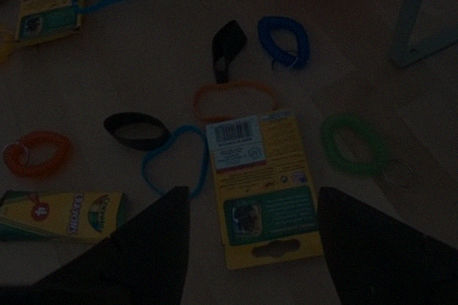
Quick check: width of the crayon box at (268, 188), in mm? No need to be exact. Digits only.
70
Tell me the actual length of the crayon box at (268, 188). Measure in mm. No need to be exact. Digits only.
111
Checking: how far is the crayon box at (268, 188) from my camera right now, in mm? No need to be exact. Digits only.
281
